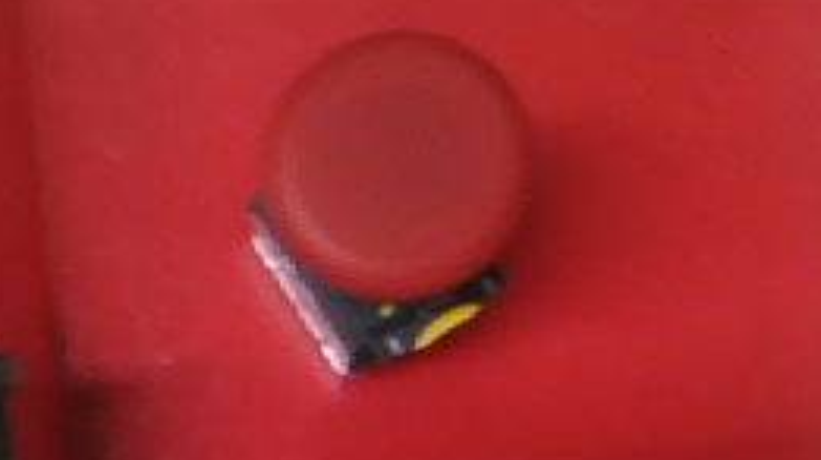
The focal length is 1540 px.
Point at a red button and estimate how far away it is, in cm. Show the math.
Pixel: (394, 196)
Edges: (265, 165), (530, 165)
Apparent span = 530 - 265 = 265 px
Physical span ≈ 3.7 cm
Distance = focal length × physical span / apparent span = 1540 × 3.7 / 265 = 21.5 cm
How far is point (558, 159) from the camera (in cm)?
29.4
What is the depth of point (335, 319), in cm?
26.5
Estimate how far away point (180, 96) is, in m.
0.296
